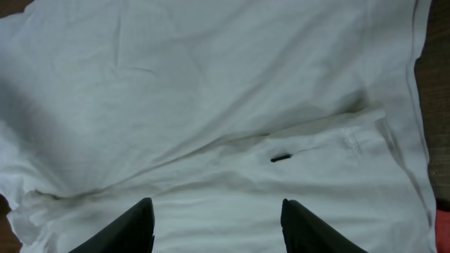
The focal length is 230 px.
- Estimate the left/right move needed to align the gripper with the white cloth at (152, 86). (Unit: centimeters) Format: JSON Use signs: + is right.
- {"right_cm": -7}
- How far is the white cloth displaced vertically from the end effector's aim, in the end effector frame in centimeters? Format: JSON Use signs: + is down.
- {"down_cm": -1}
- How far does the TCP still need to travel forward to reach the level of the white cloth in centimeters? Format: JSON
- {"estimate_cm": 16}
